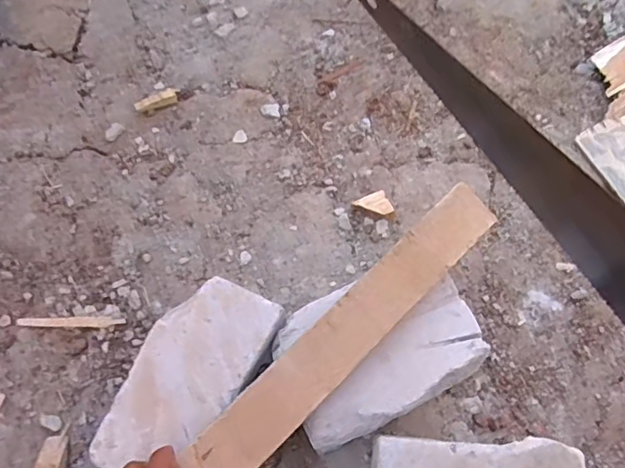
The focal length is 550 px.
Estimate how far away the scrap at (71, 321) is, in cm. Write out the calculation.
Endpoints: (15, 322), (126, 322)
Physical span ≈ 12.6 cm
Apparent span = 126 - 15 = 111 px
Depth = focal length × physical span / apparent span = 550 × 12.6 / 111 = 62.4 cm
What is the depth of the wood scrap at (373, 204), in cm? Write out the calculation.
Endpoints: (351, 203), (392, 203)
Physical span ≈ 5.0 cm
Apparent span = 392 - 351 = 41 px
Depth = focal length × physical span / apparent span = 550 × 5.0 / 41 = 67.1 cm
